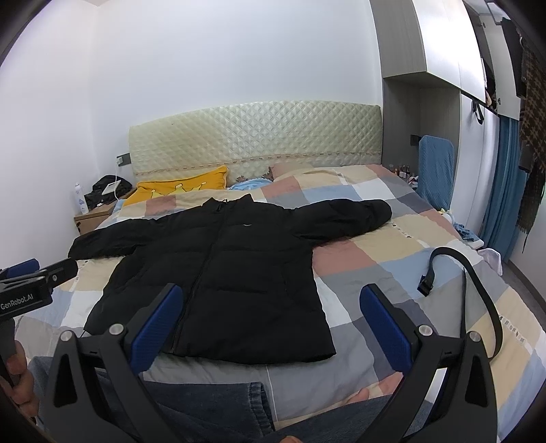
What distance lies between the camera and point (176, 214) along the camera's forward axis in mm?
807

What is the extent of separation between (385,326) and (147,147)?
151.0 cm

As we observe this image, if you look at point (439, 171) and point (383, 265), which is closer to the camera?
point (383, 265)

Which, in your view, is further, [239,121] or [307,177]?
[239,121]

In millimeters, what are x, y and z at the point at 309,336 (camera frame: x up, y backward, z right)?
(-193, -322, 67)

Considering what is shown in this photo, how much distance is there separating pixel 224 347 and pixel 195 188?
90.6 cm

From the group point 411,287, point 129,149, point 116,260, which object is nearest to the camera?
point 411,287

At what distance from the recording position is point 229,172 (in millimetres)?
1291

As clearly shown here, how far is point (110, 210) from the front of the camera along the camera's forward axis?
41.82 inches

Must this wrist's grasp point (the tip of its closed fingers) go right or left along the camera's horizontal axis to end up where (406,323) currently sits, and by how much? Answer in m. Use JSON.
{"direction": "right", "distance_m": 0.057}

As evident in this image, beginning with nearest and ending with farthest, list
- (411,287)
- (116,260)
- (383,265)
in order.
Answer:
(411,287)
(383,265)
(116,260)

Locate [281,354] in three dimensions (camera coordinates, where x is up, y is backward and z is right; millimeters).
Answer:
(-217, -302, 17)

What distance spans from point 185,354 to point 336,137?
135.2 centimetres

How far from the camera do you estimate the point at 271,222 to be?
2.369 feet

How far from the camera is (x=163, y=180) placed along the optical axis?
1.23 metres

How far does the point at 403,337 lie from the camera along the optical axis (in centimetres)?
6.2

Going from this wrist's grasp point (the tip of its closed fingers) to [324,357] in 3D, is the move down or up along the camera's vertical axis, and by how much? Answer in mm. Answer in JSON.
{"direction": "down", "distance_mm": 193}

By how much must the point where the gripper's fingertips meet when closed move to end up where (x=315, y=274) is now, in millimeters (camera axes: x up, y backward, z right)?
(-95, -403, 115)

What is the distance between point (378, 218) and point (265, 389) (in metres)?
0.68

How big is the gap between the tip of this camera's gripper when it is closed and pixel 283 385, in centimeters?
28.0

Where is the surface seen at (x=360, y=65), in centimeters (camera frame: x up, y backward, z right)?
(114.7, -108.8, 65.0)

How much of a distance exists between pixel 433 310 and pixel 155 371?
0.62 m

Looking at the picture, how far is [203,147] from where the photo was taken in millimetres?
1211

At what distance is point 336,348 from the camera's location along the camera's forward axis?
329mm

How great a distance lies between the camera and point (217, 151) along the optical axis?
122.9 cm

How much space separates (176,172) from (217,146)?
326mm

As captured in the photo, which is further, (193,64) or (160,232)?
(193,64)
